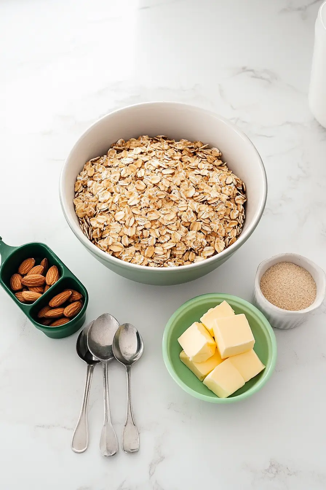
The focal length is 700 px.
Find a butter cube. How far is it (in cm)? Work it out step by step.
Position in the image: (224, 380)
Opposite edges: (207, 387), (239, 372)
Apparent size = sqrt((239 - 207)^2 + (387 - 372)^2) = 35 px
Physical size: about 3.9 cm
Distance = focal length * physical size / apparent size = 700 * 3.9 / 35 = 78.0 cm
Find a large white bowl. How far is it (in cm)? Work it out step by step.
Position in the image: (177, 129)
Opposite edges: (61, 172), (265, 175)
Apparent size = sqrt((265 - 61)^2 + (175 - 172)^2) = 204 px
Physical size: about 25.5 cm
Distance = focal length * physical size / apparent size = 700 * 25.5 / 204 = 87.5 cm
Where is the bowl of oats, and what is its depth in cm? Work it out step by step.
Position in the image: (162, 191)
Opposite edges: (59, 193), (266, 189)
Apparent size = sqrt((266 - 59)^2 + (193 - 189)^2) = 207 px
Physical size: about 25.2 cm
Distance = focal length * physical size / apparent size = 700 * 25.2 / 207 = 85.2 cm
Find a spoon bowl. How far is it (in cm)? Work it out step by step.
Position in the image: (102, 337)
Opposite edges: (99, 360), (106, 313)
Apparent size = sqrt((106 - 99)^2 + (360 - 313)^2) = 48 px
Physical size: about 5.6 cm
Distance = focal length * physical size / apparent size = 700 * 5.6 / 48 = 81.7 cm
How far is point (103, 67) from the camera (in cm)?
108.3
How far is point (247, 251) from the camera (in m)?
0.911
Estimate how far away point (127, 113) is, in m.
0.886
